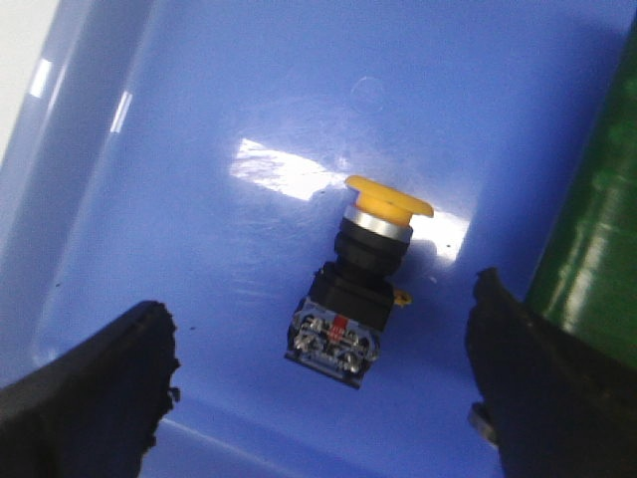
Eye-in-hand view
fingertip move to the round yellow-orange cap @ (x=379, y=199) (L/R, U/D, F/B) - Right by 1.0 inches, up by 0.5 inches, forward by 3.1 inches
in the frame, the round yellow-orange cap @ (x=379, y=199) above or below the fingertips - Above
